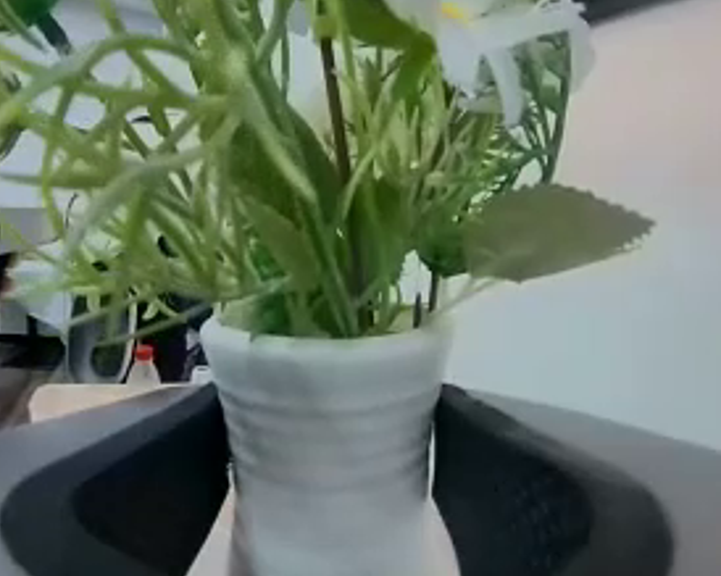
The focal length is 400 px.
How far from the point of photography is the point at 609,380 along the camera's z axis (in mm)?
764

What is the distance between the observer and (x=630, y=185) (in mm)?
699

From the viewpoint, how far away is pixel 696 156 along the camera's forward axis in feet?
1.91

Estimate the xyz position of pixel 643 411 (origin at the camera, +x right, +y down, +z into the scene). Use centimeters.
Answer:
(54.1, 25.9, 70.0)

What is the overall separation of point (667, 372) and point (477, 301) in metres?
0.51

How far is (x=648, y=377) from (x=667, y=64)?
1.970 ft

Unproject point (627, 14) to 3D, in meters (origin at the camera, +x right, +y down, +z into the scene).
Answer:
(0.584, -0.543, 0.630)

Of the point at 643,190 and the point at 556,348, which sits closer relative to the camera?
the point at 643,190

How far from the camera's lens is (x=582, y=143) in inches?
30.63

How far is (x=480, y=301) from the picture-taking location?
1.07m

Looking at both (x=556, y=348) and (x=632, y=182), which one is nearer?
(x=632, y=182)

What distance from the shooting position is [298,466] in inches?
3.51

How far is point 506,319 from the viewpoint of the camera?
39.34 inches

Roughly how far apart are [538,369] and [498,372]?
0.398ft

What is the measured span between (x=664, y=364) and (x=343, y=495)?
0.81 m

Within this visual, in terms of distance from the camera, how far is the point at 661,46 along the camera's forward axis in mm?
589

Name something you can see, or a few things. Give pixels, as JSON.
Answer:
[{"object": "flowers", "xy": [288, 17]}, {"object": "white ribbed vase", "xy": [324, 569]}]
